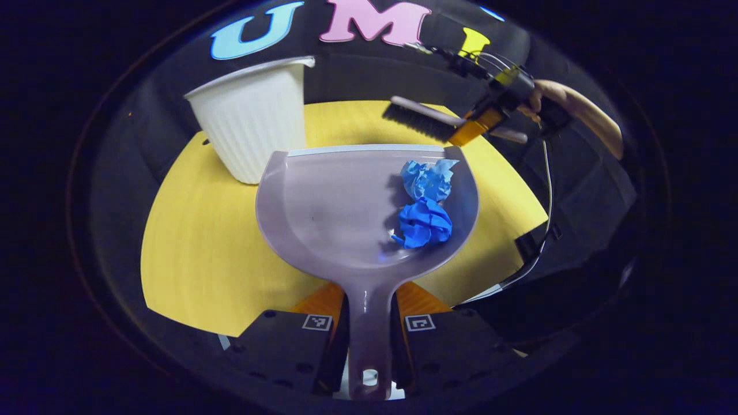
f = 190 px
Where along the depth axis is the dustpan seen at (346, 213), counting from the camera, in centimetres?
Roughly 15.9 centimetres.
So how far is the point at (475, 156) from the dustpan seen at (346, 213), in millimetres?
Roughly 407 millimetres.
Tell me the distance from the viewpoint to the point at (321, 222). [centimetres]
Depth: 15.5 centimetres.
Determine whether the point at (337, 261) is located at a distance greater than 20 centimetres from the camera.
No
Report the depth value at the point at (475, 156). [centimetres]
It's roughly 39.3 centimetres from the lens.
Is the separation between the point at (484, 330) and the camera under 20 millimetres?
No
